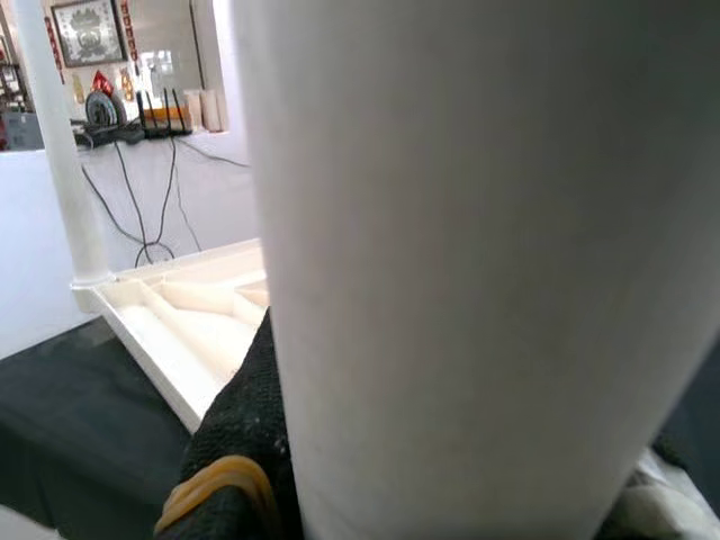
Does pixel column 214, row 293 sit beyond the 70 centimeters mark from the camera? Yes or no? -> no
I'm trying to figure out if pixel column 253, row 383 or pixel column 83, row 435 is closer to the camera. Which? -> pixel column 253, row 383
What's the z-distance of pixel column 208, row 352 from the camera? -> 41.6 centimeters
